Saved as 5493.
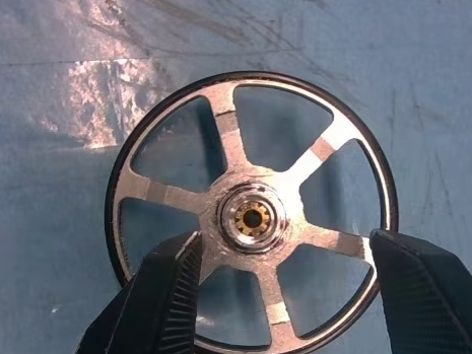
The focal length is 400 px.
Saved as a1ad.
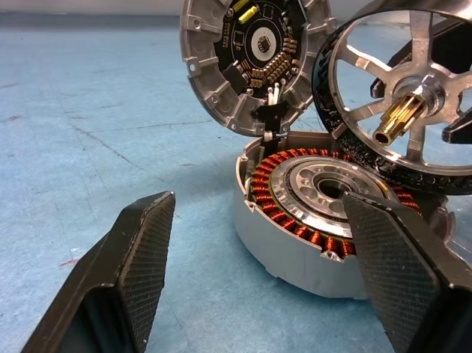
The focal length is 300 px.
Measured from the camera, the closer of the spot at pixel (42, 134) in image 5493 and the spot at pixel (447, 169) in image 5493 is the spot at pixel (42, 134) in image 5493.
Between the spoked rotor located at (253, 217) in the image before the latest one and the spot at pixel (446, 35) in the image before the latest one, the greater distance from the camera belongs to the spot at pixel (446, 35) in the image before the latest one.
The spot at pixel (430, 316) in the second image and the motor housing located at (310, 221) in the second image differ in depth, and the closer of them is the spot at pixel (430, 316) in the second image.
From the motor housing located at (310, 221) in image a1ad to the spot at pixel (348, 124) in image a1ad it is two inches.
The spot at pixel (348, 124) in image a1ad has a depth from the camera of six inches.
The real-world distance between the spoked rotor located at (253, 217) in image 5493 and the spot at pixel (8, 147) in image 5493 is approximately three inches.
